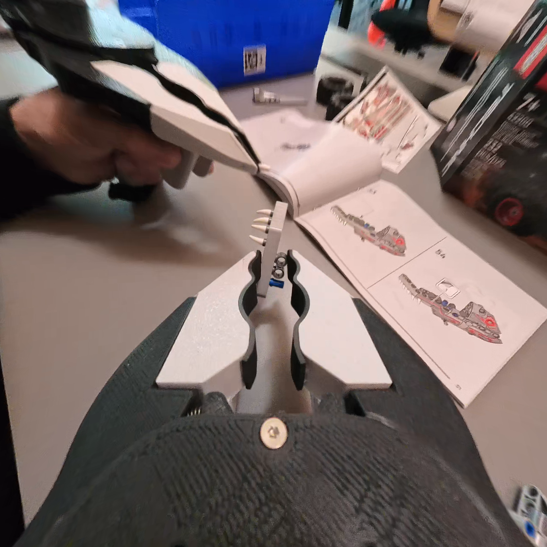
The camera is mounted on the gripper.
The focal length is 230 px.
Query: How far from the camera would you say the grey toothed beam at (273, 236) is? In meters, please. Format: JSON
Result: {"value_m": 0.14}
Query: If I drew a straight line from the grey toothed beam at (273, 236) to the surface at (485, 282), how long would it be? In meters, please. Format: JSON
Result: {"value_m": 0.20}
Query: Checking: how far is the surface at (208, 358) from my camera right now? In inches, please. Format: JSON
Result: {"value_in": 3}
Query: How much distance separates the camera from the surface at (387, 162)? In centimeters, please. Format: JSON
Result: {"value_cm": 29}
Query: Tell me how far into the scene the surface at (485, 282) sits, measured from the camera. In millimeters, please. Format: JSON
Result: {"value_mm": 205}
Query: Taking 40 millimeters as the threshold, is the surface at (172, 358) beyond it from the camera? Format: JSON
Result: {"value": true}
